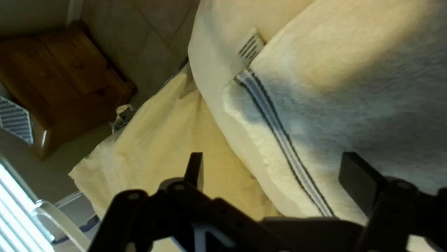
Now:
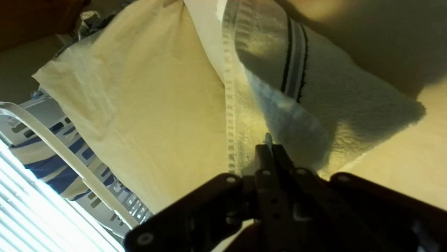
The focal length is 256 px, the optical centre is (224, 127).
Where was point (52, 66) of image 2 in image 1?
[84, 163]
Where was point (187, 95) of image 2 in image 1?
[212, 189]
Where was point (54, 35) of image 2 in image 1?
[107, 123]
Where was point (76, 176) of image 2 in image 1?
out of view
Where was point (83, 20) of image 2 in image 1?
[118, 114]
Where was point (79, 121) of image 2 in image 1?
hidden
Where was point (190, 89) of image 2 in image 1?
[214, 183]
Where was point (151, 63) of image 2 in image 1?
[170, 157]
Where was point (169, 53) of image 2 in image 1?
[189, 144]
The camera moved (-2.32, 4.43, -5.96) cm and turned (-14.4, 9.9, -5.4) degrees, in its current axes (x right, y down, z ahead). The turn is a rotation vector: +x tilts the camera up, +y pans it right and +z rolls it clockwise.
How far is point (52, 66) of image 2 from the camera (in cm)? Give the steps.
Match in image 1: (84, 163)
Lens distortion: small
With the camera's turn undone = (84, 163) rotated by (14.4, -9.9, 5.4) degrees = (19, 81)
Disparity in x = 19 - 52 = -33 px
Pixels from centre = 19 - 224 = -205 px
Depth = (focal length · move right - pixels from centre · move ahead) / disparity = (256 · (-2.32) - (-205) · (-5.96)) / (-33) = (-593.92 - 1221.8) / (-33) = -1815.72 / (-33) = 55.0 cm
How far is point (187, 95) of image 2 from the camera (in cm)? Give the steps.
Match in image 1: (212, 189)
Lens distortion: small
With the camera's turn undone = (212, 189) rotated by (14.4, -9.9, 5.4) degrees = (165, 121)
Disparity in y = 121 - 95 = 26 px
Pixels from centre = 121 - 127 = -6 px
Depth = (focal length · move down - pixels from centre · move ahead) / disparity = (256 · 4.43 - (-6) · (-5.96)) / 26 = (1134.08 - 35.76) / 26 = 1098.32 / 26 = 42.2 cm
